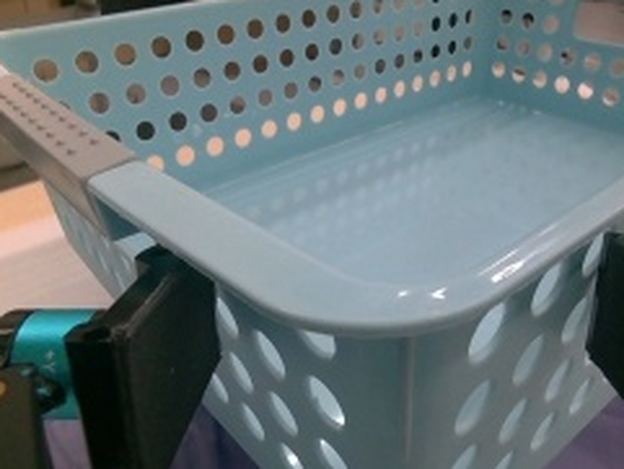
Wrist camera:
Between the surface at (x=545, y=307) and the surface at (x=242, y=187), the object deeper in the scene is the surface at (x=242, y=187).
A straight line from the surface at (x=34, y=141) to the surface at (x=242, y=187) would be 0.162 m long.
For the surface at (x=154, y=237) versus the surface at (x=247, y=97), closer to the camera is the surface at (x=154, y=237).
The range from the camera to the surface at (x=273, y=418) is 0.114 m.
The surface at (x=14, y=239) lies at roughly 0.303 m from the camera.
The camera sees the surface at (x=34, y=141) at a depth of 0.126 m.
